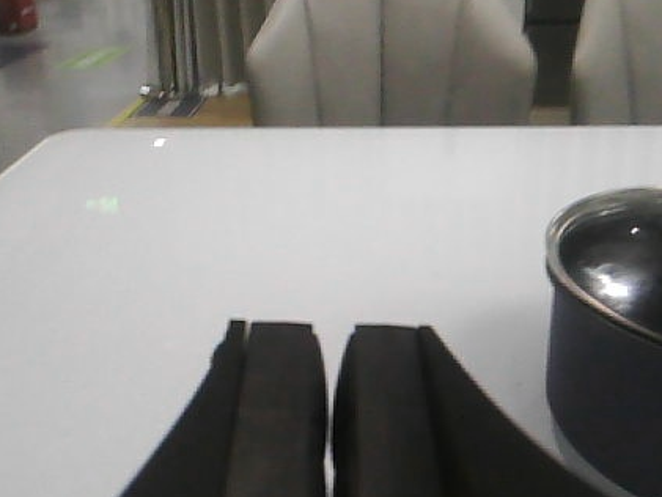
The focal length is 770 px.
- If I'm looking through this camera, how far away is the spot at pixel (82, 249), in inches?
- That's 24.1 in.
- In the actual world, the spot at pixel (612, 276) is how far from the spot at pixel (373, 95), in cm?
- I'd say 106.3 cm.
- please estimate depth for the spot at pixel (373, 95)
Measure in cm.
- 137.5 cm or so.
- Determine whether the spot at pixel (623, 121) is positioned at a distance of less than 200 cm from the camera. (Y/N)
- Y
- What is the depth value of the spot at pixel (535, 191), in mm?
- It's 717 mm away.
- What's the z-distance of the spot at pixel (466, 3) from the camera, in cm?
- Close to 130.1 cm.
